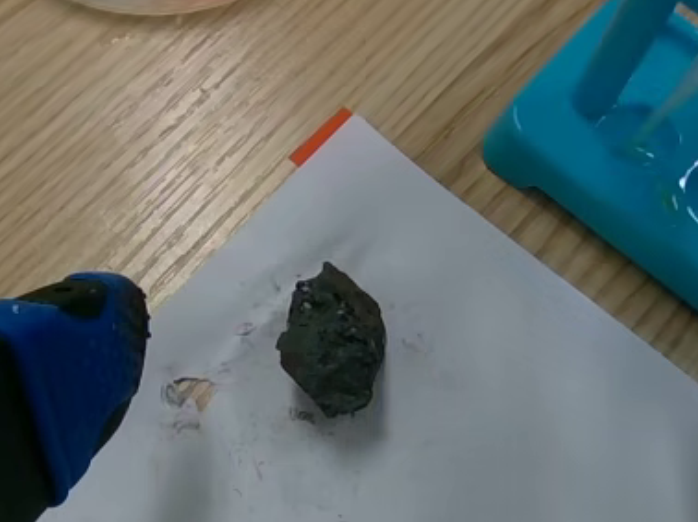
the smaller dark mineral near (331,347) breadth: 2 centimeters
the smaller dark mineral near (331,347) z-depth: 13 centimeters
